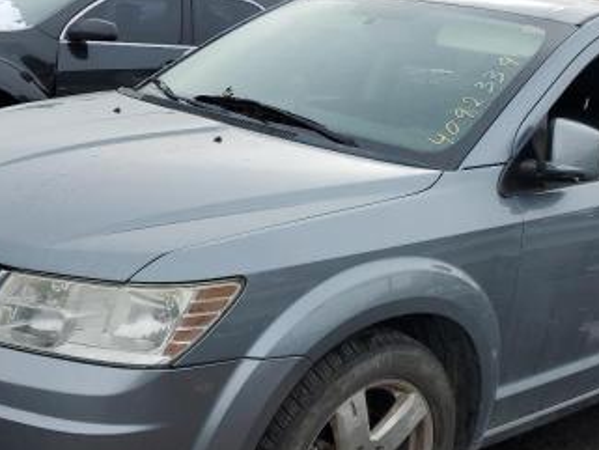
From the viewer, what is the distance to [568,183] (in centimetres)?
334

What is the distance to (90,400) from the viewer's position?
2331mm

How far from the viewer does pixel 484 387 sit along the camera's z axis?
3.17 metres

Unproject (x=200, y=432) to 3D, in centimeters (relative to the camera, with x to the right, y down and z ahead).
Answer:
(-23, 49, 244)

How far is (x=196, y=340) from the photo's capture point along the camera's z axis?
7.88 feet

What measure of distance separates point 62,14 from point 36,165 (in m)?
4.74

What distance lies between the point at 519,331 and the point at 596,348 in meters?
0.54

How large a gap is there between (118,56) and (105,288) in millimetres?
5383

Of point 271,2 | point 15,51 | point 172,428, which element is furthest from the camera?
point 271,2

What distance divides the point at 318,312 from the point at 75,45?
5.20 metres

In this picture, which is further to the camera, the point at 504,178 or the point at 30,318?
the point at 504,178

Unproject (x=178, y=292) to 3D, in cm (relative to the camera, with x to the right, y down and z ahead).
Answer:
(-28, 16, 241)

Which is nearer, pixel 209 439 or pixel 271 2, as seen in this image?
pixel 209 439

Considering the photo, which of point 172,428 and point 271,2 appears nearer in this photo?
point 172,428

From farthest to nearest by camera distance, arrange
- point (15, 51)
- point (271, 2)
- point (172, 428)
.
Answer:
point (271, 2)
point (15, 51)
point (172, 428)

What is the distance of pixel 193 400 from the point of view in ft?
7.91

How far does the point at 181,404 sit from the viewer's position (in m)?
2.40

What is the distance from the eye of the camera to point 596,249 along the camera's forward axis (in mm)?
3440

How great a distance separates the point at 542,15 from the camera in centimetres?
369

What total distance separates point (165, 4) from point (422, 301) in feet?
18.1

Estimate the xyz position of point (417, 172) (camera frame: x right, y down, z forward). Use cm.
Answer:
(35, -15, 304)

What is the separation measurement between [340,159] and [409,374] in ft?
2.22

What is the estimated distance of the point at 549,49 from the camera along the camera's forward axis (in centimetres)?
346
